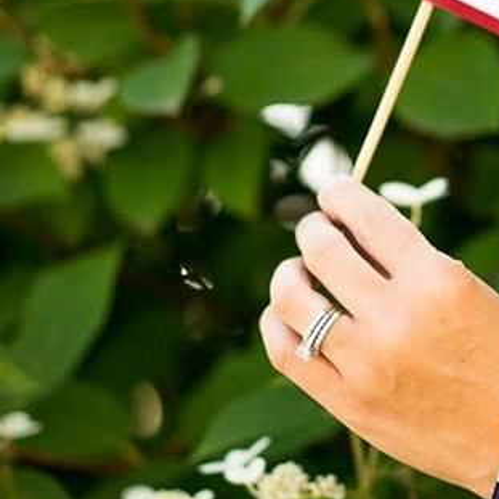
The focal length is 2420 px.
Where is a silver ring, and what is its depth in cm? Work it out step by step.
Pixel: (318, 332)
Edge pixels: (300, 358), (336, 305)
Apparent size = √((336 - 300)² + (358 - 305)²) = 64 px
True size ≈ 2.3 cm
Distance = focal length · true size / apparent size = 2420 · 2.3 / 64 = 87.0 cm
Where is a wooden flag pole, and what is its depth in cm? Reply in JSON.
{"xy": [414, 34], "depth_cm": 95.3}
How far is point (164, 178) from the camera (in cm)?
133.2
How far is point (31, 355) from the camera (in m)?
1.18
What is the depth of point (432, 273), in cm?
85.3
